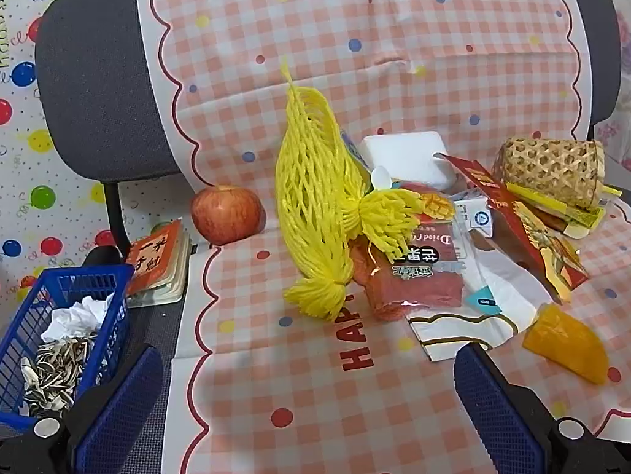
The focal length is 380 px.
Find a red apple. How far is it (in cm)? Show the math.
Location: (225, 214)
Endpoints: (193, 223), (260, 201)
Size in pixels = √((260 − 193)² + (223 − 201)²) = 71 px
Actual size ≈ 8.0 cm
Distance from the camera = focal length × actual size ÷ size in pixels = 380 × 8.0 ÷ 71 = 42.8 cm
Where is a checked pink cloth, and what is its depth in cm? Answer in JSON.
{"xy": [322, 434], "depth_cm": 22.6}
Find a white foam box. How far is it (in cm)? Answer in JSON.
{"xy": [405, 155], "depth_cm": 39.6}
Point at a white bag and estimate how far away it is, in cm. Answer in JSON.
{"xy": [476, 318], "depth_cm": 27.3}
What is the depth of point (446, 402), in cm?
22.5
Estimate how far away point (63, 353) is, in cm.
25.9
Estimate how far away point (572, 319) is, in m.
0.254
